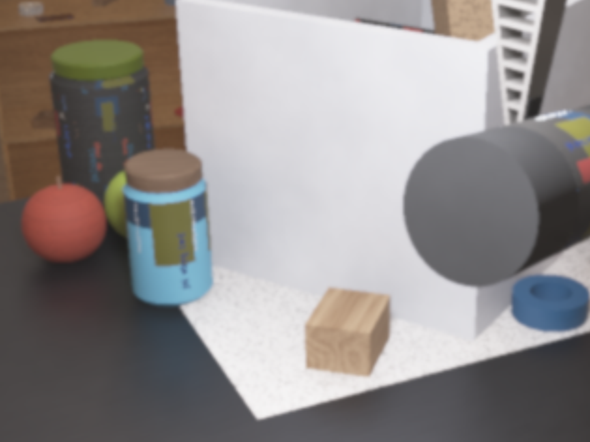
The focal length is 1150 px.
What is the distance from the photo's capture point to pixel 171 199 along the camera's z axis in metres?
0.856

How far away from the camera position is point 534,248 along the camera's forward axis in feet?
1.422

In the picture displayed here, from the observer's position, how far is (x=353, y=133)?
0.829 m

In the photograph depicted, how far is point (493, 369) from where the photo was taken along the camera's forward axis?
797 millimetres

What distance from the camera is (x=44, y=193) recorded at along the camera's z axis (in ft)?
3.126

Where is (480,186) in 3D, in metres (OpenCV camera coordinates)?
(0.072, -0.013, 0.440)

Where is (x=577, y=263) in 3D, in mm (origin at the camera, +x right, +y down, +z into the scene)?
(237, 35, 944)

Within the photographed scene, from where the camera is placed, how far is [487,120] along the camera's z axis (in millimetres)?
768

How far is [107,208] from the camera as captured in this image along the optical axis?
98.7 centimetres

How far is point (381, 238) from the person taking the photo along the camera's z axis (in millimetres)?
849

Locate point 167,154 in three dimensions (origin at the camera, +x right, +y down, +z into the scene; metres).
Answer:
(-0.097, -0.051, 0.888)

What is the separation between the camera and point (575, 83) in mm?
897
